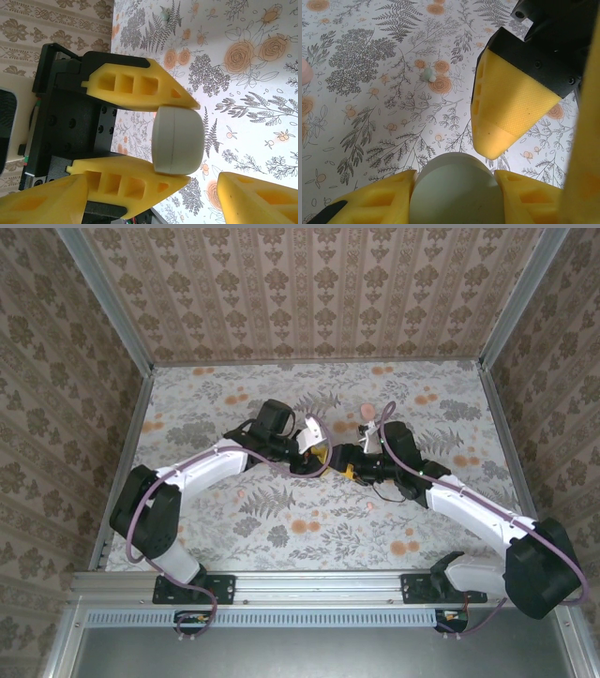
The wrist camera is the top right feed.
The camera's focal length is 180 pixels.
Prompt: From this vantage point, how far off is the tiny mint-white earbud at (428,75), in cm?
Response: about 30.4 centimeters

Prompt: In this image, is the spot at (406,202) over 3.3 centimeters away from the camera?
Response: yes

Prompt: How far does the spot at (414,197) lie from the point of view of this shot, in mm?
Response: about 69 millimeters

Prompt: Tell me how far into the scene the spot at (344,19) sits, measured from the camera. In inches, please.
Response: about 13.9 inches

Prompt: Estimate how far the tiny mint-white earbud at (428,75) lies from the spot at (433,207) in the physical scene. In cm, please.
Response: about 25.7 centimeters

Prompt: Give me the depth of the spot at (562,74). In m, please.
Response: about 0.115 meters

